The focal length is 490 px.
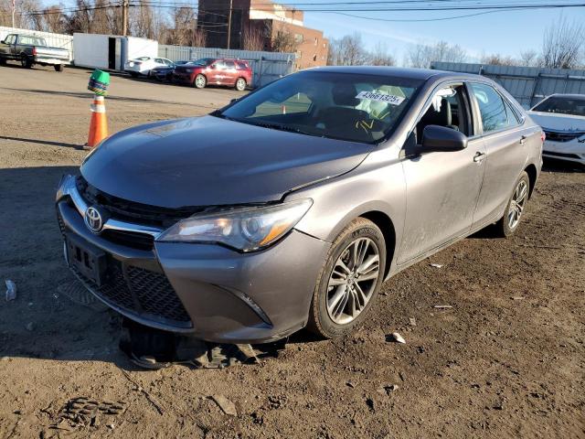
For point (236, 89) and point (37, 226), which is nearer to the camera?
point (37, 226)

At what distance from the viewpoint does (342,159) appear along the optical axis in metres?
2.96

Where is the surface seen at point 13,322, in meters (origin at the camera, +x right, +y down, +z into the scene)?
(-1.69, 0.62, 2.99)

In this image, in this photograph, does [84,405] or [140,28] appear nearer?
[84,405]

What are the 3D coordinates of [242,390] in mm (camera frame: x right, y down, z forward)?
(-260, 893, 2576)

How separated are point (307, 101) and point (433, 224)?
143 cm

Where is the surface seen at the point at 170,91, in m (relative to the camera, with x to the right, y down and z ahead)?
(-5.65, -5.95, 22.91)

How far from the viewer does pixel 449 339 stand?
3266 millimetres

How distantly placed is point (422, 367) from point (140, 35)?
69.6 meters

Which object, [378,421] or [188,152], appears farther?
[188,152]

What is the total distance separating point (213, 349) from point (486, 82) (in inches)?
142

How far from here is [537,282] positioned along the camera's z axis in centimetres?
434

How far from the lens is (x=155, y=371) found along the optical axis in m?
2.67

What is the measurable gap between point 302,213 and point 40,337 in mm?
1708

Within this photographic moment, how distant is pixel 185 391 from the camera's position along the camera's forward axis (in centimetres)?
253

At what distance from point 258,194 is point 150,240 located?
0.58 metres

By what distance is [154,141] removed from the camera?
126 inches

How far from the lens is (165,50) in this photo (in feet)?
136

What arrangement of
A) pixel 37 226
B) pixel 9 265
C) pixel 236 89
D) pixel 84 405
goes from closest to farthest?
pixel 84 405 < pixel 9 265 < pixel 37 226 < pixel 236 89

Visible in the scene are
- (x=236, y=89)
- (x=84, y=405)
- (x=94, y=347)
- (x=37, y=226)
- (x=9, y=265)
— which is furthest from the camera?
(x=236, y=89)

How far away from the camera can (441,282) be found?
13.7 ft

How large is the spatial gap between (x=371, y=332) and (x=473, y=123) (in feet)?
6.76

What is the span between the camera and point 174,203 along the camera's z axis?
2.47 m
